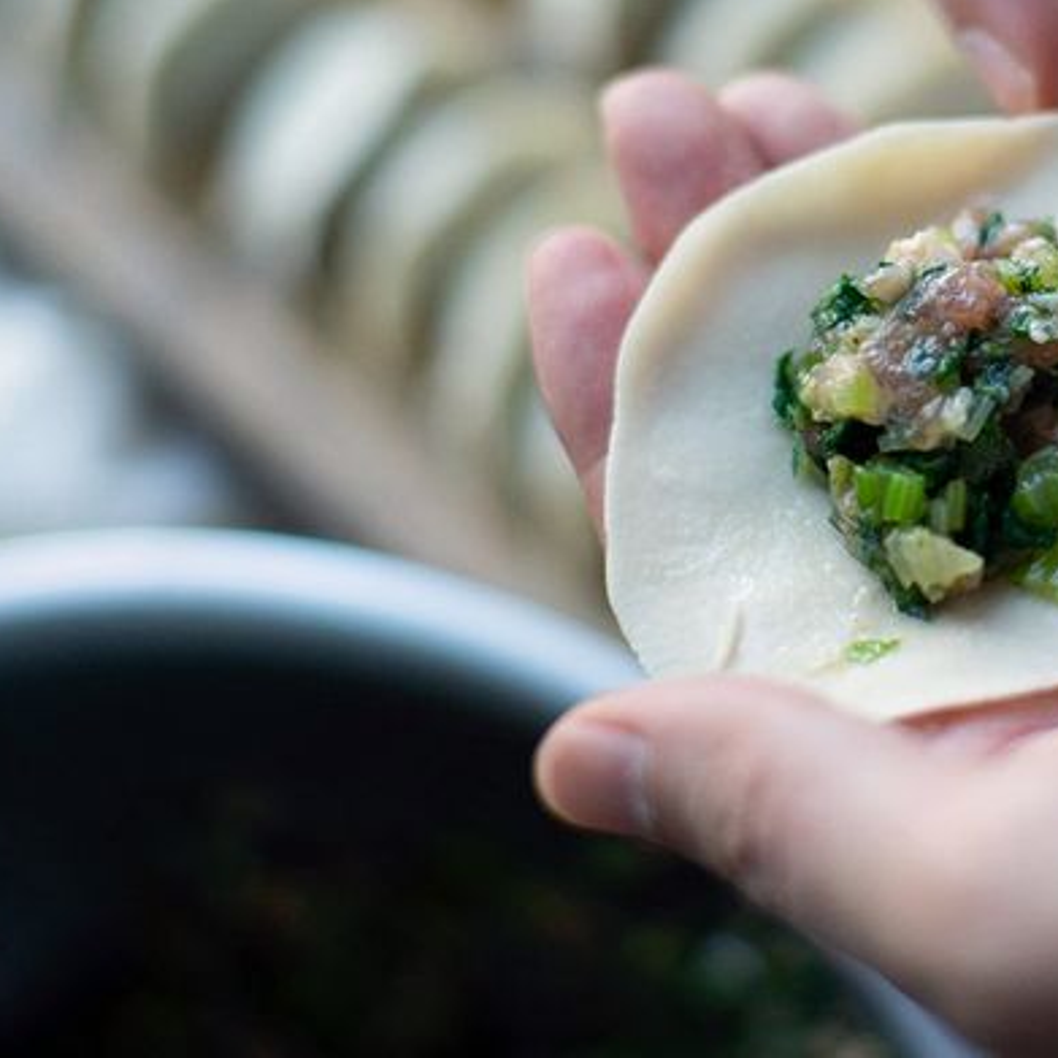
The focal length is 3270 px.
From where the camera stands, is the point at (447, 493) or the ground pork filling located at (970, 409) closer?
the ground pork filling located at (970, 409)
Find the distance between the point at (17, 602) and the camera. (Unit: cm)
~37.3 cm
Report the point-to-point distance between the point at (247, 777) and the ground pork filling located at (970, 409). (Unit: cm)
~10.7 cm
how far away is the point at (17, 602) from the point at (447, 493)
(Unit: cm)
~13.6 cm
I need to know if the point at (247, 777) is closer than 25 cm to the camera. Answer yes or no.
no
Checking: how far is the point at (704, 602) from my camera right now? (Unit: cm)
~35.9 cm
